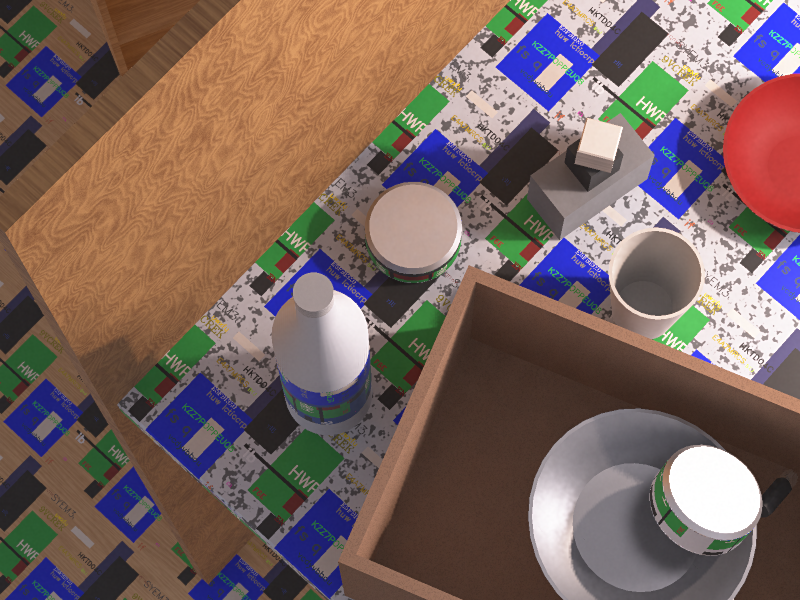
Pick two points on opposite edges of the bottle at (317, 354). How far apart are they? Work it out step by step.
Actual span ≈ 7.3 cm
Edge pixels: (277, 363), (368, 343)
Apparent span = √((368 − 277)² + (363 − 343)²) = 93 px
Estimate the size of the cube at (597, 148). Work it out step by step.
Actual span ≈ 3.9 cm
Edge pixels: (592, 167), (604, 122)
Apparent span = √((604 − 592)² + (167 − 122)²) = 47 px
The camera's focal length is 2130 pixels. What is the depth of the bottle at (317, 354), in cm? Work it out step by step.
Distance = focal length × actual span ÷ apparent span = 2130 × 7.3 ÷ 93 = 167.2 cm
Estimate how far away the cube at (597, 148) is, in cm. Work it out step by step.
Distance = focal length × actual span ÷ apparent span = 2130 × 3.9 ÷ 47 = 176.7 cm
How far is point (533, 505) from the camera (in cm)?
169.0
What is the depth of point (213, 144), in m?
1.580
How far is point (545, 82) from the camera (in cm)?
193.4
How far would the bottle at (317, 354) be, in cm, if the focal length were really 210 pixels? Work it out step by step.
Distance = focal length × actual span ÷ apparent span = 210 × 7.3 ÷ 93 = 16.5 cm
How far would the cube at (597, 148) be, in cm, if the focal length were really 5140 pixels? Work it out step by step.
Distance = focal length × actual span ÷ apparent span = 5140 × 3.9 ÷ 47 = 426.5 cm
